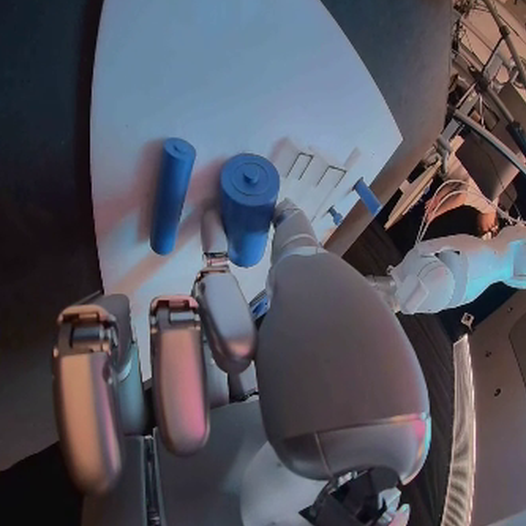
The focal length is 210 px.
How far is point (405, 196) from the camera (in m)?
1.38
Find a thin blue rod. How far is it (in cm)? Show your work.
Position in the image: (172, 191)
Endpoints: (161, 255), (180, 139)
Apparent size = √((180 − 161)² + (255 − 139)²) = 118 px
True size ≈ 5.0 cm
Depth = focal length × true size / apparent size = 210 × 5.0 / 118 = 8.9 cm
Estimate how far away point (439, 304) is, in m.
0.32
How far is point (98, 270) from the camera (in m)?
0.10
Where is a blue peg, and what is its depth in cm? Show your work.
Position in the image: (247, 206)
Endpoints: (220, 210), (274, 210)
Apparent size = 274 − 220 = 54 px
True size ≈ 2.9 cm
Depth = focal length × true size / apparent size = 210 × 2.9 / 54 = 11.3 cm
